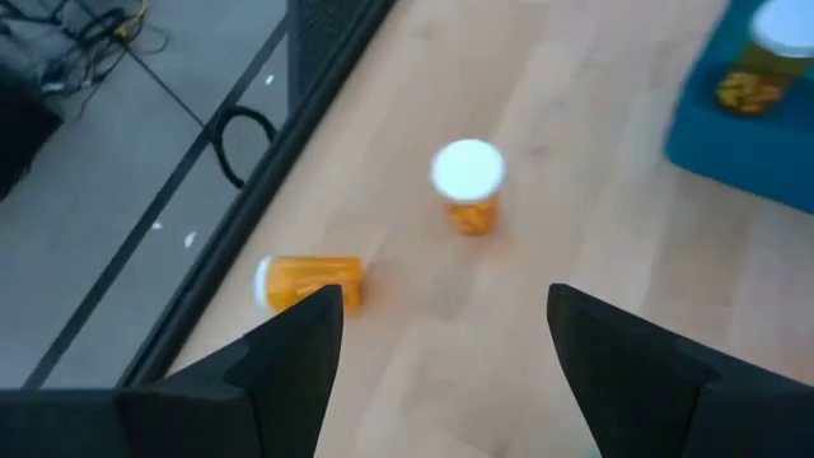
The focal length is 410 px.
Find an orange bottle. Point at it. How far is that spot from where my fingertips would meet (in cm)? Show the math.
Where the fingertips would meet: at (448, 304), depth ≈ 11.0 cm
Orange bottle: at (289, 275), depth ≈ 28.6 cm
Forward = object depth - fingertip depth = 28.6 - 11.0 = 17.6 cm
Right of the fingertips ≈ -9.4 cm
Down from the fingertips ≈ 1.1 cm
Straight-line distance = √(forward² + right² + down²) = √(17.6² + (-9.4)² + 1.1²) = 20.0 cm
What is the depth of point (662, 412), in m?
0.065
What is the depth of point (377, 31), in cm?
41.8
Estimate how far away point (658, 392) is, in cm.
6.6
